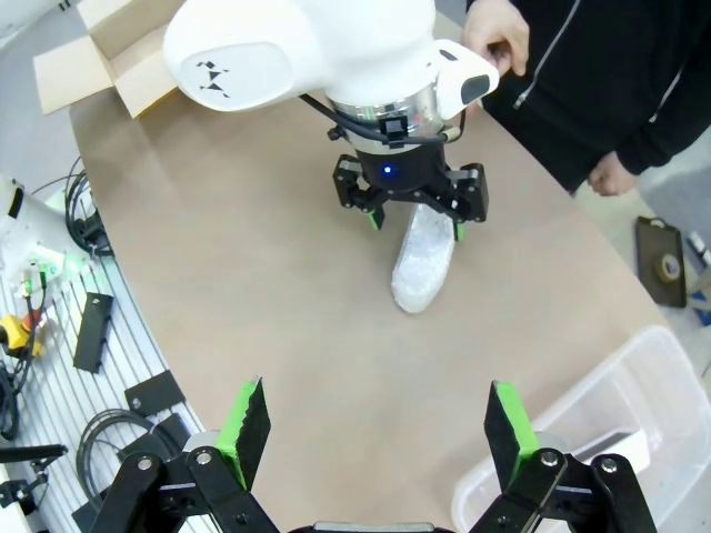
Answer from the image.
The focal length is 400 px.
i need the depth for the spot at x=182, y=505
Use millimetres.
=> 87
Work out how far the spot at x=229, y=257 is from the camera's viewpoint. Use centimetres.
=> 52.4
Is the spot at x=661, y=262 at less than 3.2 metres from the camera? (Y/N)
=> Y
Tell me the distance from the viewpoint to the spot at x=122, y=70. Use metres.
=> 0.661
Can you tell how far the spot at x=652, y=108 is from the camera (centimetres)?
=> 46.6
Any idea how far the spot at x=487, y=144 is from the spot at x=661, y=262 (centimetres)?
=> 147.2
